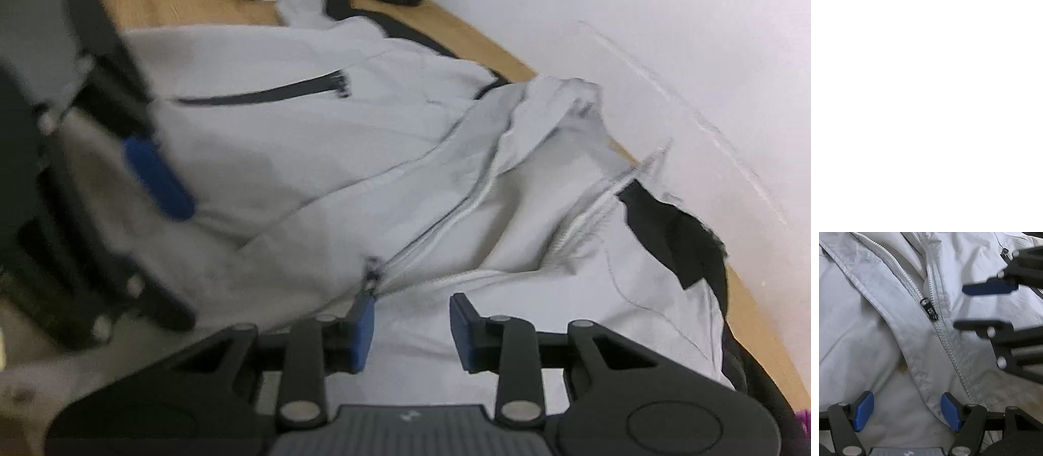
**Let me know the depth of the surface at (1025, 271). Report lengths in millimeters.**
About 118 millimetres from the camera.

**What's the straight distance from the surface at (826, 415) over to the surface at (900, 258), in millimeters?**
Somewhere around 216 millimetres.

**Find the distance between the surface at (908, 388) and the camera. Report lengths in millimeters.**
About 157 millimetres from the camera.

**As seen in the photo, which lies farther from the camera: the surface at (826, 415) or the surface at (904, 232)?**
The surface at (904, 232) is further.

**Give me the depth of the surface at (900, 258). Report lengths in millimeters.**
That's 231 millimetres.

